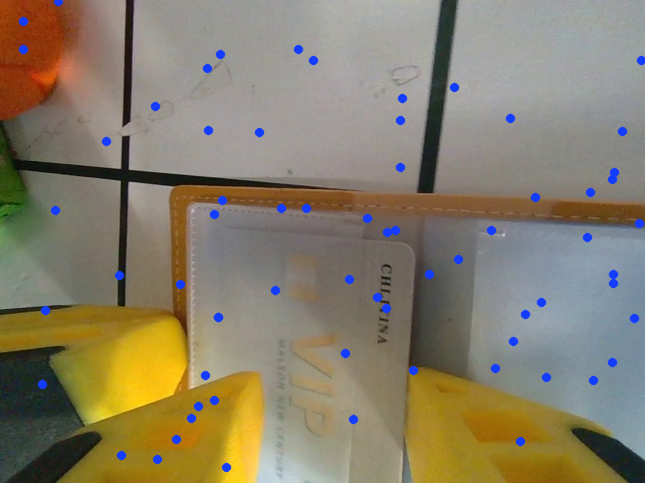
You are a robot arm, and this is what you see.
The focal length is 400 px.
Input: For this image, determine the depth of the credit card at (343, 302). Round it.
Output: Around 9 cm.
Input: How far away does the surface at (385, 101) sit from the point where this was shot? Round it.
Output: Roughly 10 cm from the viewpoint.
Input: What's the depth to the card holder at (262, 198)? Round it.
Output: Somewhere near 11 cm.
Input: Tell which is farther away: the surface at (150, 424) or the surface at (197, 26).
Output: The surface at (197, 26) is further.
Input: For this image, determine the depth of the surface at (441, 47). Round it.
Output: The surface at (441, 47) sits about 9 cm away.
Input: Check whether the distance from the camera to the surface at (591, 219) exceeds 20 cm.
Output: no
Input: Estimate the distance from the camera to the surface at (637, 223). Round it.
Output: Around 7 cm.
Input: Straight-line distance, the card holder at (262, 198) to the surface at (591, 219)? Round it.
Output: I get 7 cm.
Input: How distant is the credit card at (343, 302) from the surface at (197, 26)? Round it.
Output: That's roughly 9 cm.
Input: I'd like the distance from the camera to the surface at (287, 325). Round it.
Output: It's roughly 10 cm from the lens.
